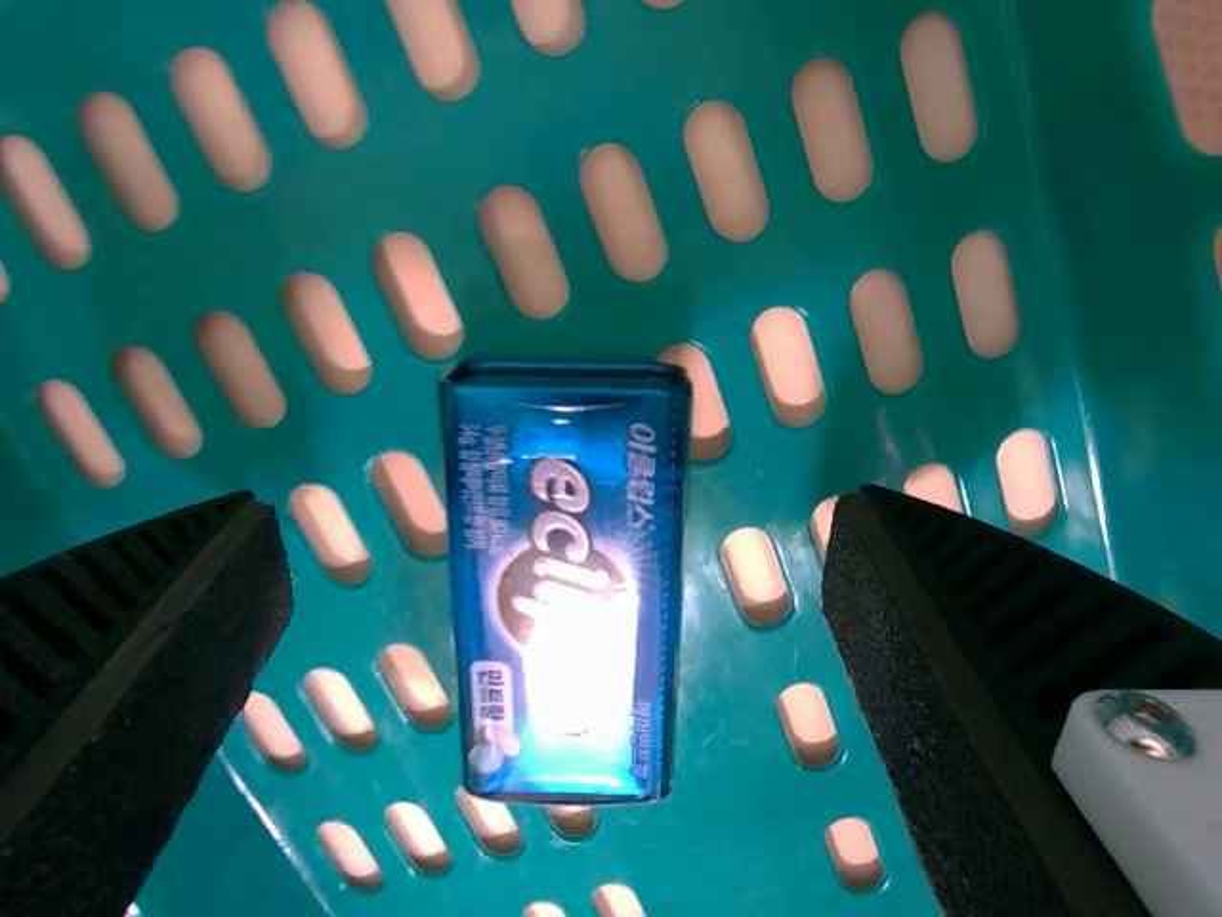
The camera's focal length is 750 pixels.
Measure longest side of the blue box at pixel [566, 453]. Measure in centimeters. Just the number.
8.0
